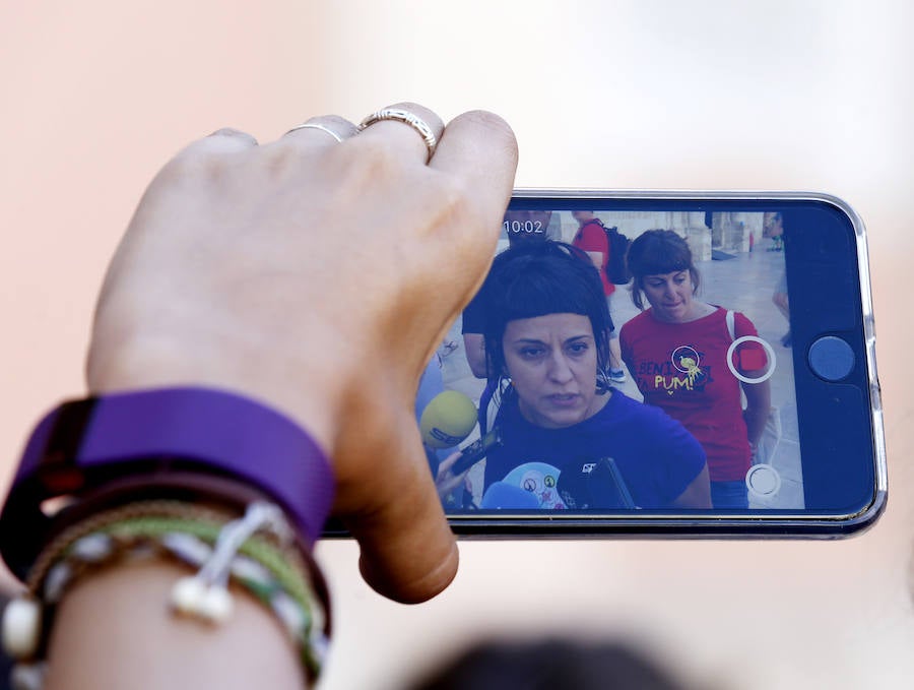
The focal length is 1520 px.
the smartphone located at (672, 370) span across (inches) = 3.4
depth to the silver ring located at (405, 121) (inches) = 12.3
